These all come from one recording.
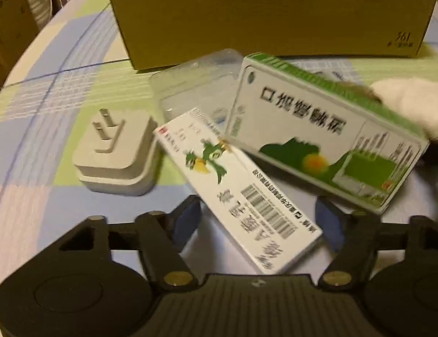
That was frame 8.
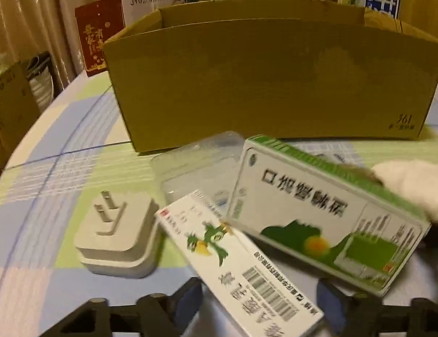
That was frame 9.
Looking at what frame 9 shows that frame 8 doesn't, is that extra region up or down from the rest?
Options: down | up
up
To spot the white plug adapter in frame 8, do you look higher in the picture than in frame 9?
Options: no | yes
yes
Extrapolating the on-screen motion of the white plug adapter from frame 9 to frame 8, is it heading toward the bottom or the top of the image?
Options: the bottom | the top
the top
